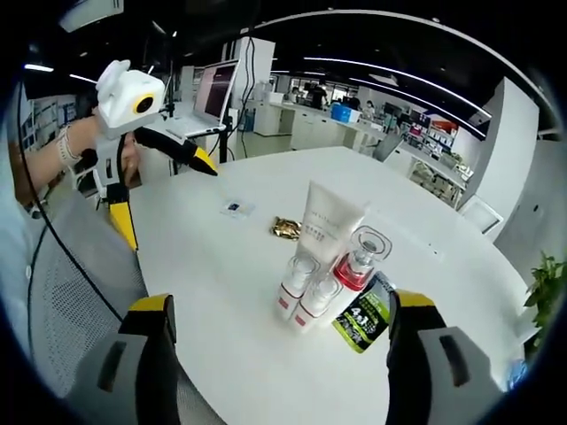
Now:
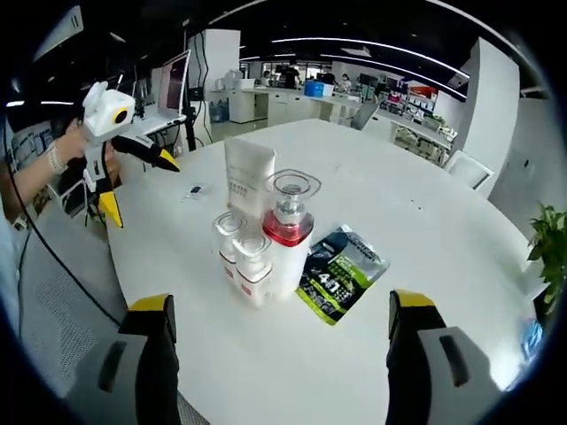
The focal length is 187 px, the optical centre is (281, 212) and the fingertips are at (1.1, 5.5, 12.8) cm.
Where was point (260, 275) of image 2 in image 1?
[322, 312]
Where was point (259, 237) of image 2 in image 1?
[331, 280]
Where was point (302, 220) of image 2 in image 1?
[369, 271]
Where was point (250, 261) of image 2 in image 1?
[319, 300]
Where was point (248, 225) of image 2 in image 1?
[321, 268]
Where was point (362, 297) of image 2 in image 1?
[385, 330]
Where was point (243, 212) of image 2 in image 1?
[313, 254]
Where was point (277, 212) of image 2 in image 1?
[352, 262]
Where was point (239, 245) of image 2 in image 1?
[313, 286]
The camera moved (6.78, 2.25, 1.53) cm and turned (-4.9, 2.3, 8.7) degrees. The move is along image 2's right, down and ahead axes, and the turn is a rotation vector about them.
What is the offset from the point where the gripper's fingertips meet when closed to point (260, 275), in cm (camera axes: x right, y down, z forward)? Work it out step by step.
Same point in image 1: (322, 312)
Lens distortion: too large to triangulate
Depth by eye ≈ 16.5 cm
Right of the camera ≈ -1.9 cm
Down from the camera ≈ 5.9 cm
From the fingertips = (right, down, depth) − fingertips = (-1.9, 5.9, 16.5) − (1.1, 5.5, 12.8) = (-3.0, 0.4, 3.7) cm
Between the fingers? no
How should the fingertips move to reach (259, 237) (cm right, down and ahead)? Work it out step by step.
Same point in image 1: (331, 280)
Lens distortion: too large to triangulate
Depth by eye ≈ 15.5 cm
Right of the camera = (x − centre x) × depth / focal length = (259 − 281) × 15.5 / 187 = -1.8 cm
Down from the camera = (y − centre y) × depth / focal length = (237 − 212) × 15.5 / 187 = 2.1 cm
From the fingertips = (right, down, depth) − fingertips = (-1.8, 2.1, 15.5) − (1.1, 5.5, 12.8) = (-2.9, -3.4, 2.7) cm
Between the fingers? no
